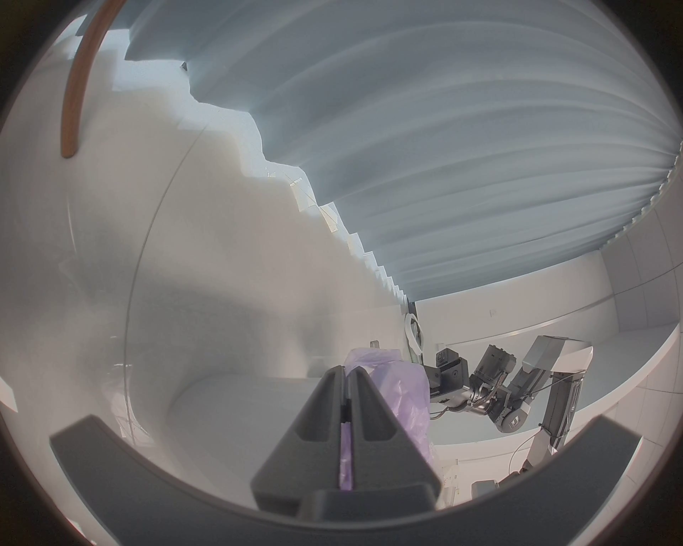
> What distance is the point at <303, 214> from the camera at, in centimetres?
53.3 centimetres
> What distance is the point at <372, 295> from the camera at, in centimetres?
94.9 centimetres
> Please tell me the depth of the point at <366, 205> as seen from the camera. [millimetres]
649 millimetres
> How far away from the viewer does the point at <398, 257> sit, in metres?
1.034 metres
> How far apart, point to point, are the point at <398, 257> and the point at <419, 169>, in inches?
25.5 inches
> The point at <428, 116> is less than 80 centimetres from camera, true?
Yes
